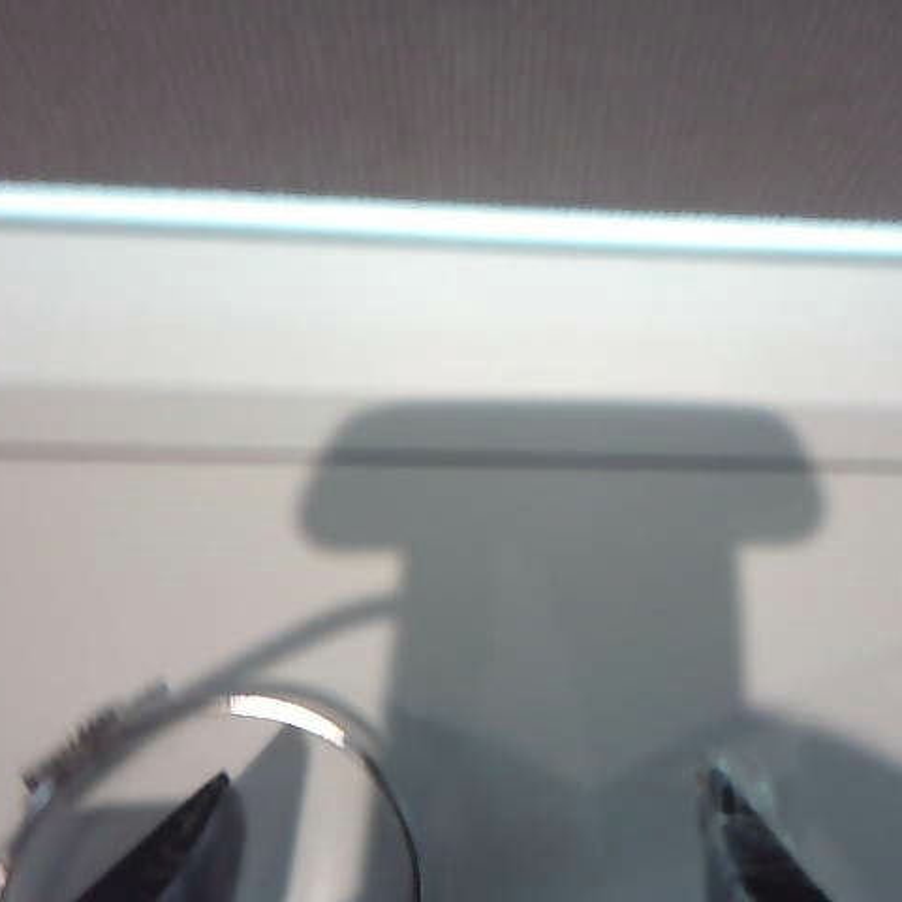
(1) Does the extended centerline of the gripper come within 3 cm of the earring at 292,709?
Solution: No.
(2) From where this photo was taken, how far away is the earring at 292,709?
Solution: Approximately 13.6 cm.
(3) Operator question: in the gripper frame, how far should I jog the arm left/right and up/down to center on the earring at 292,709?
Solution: Left 3.4 cm and down 2.5 cm.
